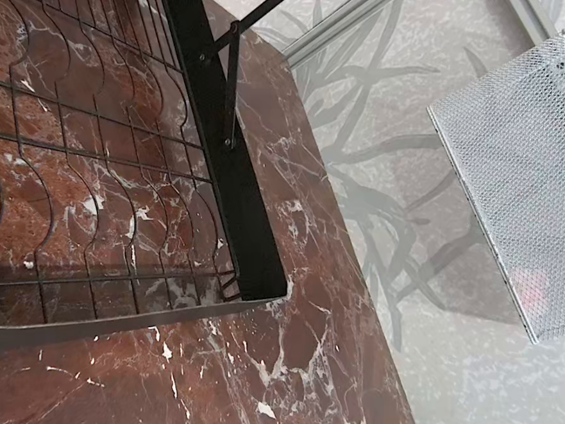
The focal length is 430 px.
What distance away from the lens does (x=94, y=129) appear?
1.149ft

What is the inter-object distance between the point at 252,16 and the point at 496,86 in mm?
418

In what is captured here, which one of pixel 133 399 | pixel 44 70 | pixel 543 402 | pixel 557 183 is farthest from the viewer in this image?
pixel 543 402

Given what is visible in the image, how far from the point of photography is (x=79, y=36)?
0.38 meters

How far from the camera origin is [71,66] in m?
0.35

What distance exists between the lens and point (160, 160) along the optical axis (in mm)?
416

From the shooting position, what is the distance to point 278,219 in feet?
1.95

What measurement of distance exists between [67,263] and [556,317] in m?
0.61

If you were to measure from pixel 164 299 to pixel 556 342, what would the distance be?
63.2 centimetres

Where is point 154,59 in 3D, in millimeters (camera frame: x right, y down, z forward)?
(-144, -160, 468)

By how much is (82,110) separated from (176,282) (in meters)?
0.16

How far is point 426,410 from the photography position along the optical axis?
79.2 cm

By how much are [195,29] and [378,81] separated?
499 mm

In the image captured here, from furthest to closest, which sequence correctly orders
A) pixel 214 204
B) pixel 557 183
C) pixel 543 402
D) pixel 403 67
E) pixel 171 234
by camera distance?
pixel 403 67 → pixel 543 402 → pixel 557 183 → pixel 214 204 → pixel 171 234

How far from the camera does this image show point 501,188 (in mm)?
687

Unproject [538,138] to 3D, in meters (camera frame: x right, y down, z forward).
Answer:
(0.334, -0.092, 0.667)

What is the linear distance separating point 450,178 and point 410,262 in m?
0.15

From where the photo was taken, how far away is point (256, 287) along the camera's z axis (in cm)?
40.3

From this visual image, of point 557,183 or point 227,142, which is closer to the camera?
point 227,142

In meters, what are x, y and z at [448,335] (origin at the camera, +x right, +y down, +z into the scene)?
(0.267, 0.195, 0.789)

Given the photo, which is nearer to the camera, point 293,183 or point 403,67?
point 293,183

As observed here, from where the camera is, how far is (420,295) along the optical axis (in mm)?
816

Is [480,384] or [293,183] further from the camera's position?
[480,384]
